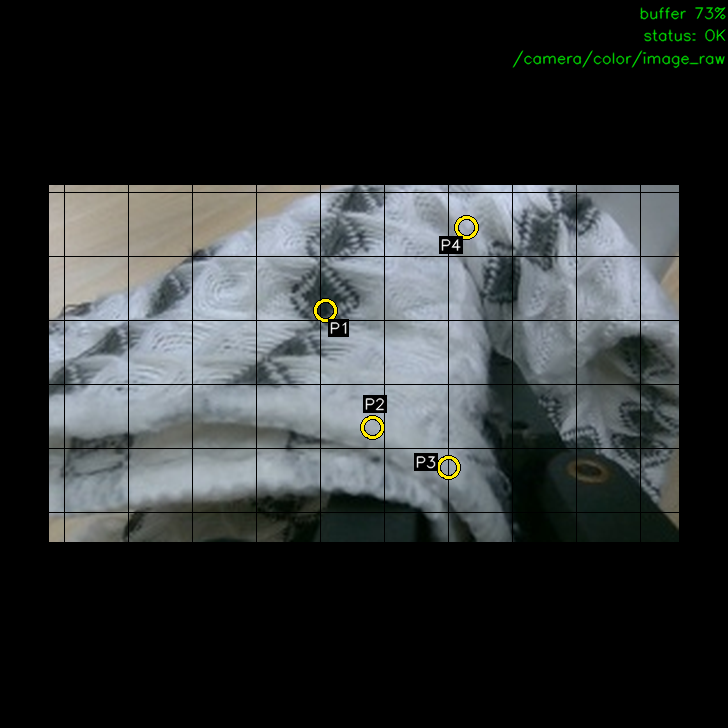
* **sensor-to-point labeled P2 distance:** 6.0 centimetres
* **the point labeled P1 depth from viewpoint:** 7.2 centimetres
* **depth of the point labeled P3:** 6.0 centimetres
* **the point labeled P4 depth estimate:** 8.2 centimetres
